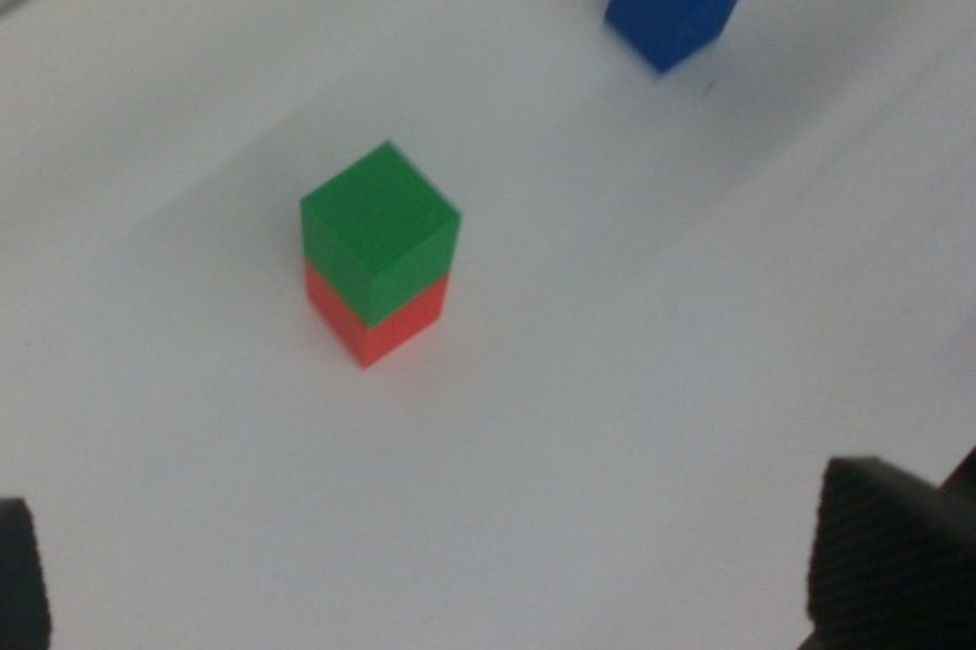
Q: Approach-axis distance from fingertips to the green cube, please. (in inches) Roughly is fine. Tell me briefly.
A: Roughly 12 inches.
